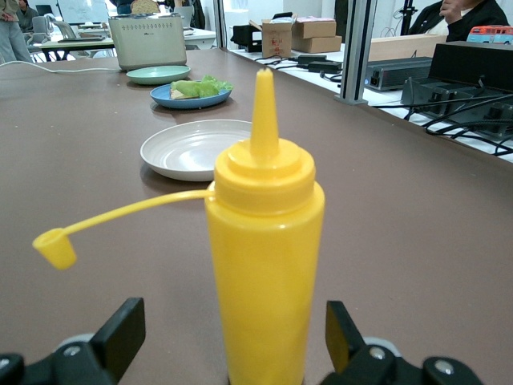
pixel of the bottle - column 264, row 265
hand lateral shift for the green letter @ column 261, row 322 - no green letter in view
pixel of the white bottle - no white bottle visible
